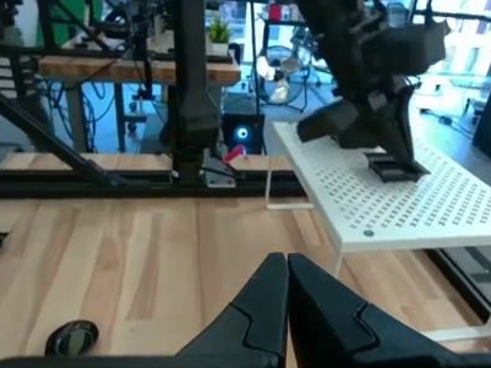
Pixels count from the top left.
The white perforated platform near column 446, row 210 - right of the hand or not? Write 1 for yes and 0 for no. 1
